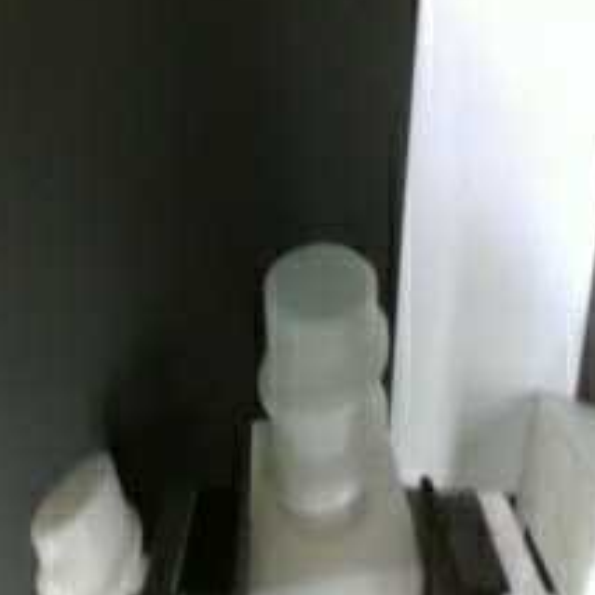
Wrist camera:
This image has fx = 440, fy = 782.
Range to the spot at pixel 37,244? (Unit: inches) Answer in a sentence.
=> Relative to the camera, the spot at pixel 37,244 sits at a depth of 5.0 inches.
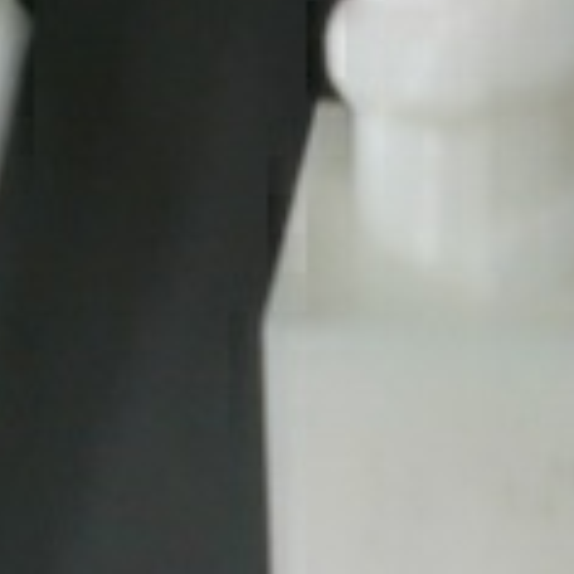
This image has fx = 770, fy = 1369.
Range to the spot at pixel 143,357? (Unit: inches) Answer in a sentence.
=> Relative to the camera, the spot at pixel 143,357 sits at a depth of 5.8 inches.
